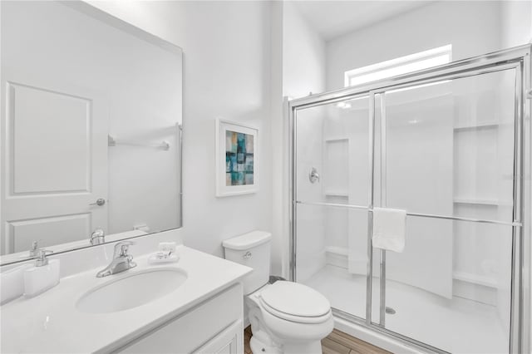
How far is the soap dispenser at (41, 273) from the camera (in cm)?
79.1
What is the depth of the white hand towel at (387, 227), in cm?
158.6
